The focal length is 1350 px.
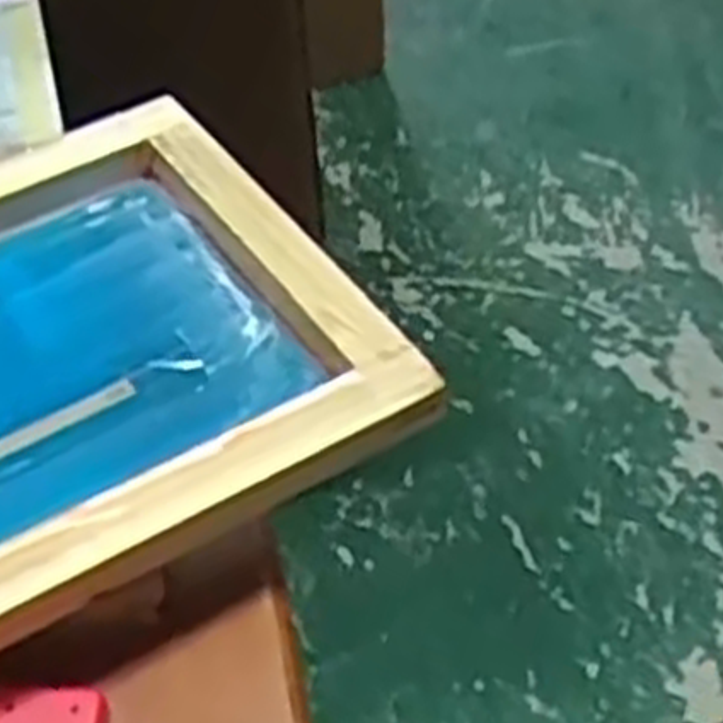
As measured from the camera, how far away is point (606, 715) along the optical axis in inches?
56.61

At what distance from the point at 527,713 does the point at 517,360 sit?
48.5cm

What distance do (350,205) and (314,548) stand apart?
0.60 m

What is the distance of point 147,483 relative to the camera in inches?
25.12

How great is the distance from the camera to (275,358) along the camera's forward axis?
73.1 cm

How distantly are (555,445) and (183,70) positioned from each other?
2.623 feet

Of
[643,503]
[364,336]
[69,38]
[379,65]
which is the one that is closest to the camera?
[364,336]

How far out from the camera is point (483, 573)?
1.56 m

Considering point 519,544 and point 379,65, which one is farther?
point 379,65

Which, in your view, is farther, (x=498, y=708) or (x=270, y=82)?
(x=498, y=708)

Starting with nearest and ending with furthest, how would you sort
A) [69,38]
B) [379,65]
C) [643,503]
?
[69,38], [643,503], [379,65]

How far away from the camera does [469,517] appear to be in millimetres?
1600

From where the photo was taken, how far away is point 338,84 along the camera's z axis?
6.572ft

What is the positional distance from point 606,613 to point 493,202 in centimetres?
66.1

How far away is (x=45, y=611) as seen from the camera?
614 mm

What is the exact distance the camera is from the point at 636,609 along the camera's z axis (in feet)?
5.03

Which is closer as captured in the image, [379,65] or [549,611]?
[549,611]

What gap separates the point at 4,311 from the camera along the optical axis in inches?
29.60

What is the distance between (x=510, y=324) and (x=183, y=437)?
115.2cm

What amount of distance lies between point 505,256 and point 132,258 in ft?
3.82

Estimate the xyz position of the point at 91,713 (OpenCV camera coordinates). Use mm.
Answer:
(-124, 161, 629)

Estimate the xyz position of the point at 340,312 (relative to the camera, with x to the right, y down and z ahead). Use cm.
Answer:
(-1.1, -2.6, 71.4)

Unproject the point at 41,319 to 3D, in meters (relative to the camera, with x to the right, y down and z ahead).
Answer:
(-0.179, -0.023, 0.750)
